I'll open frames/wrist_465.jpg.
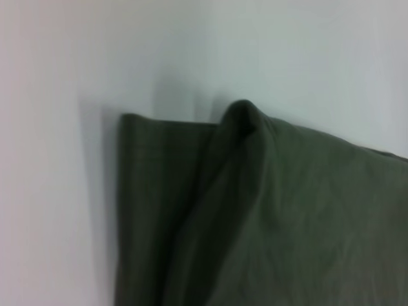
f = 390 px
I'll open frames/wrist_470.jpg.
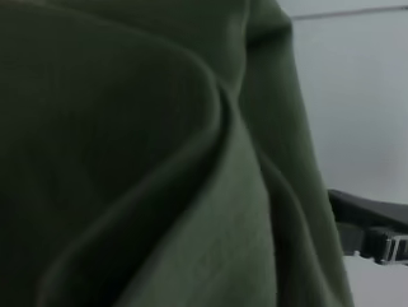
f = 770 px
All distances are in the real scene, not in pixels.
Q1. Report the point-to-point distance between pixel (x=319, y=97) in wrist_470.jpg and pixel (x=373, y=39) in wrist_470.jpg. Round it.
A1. Looks like 9 centimetres.

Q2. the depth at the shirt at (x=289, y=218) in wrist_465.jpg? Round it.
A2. Roughly 26 centimetres.

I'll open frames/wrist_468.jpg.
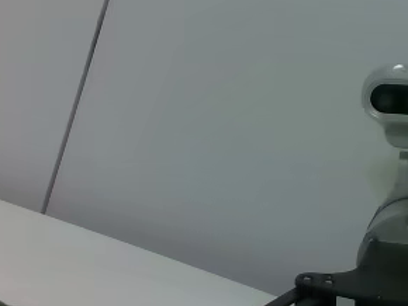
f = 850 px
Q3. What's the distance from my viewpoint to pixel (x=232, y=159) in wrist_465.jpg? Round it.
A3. About 20 centimetres from the camera.

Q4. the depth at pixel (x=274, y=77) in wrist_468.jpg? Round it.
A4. Looks like 85 centimetres.

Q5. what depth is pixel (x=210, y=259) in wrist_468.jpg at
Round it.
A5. I'd say 88 centimetres.

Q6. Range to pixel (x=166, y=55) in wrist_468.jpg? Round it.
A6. Approximately 86 centimetres.

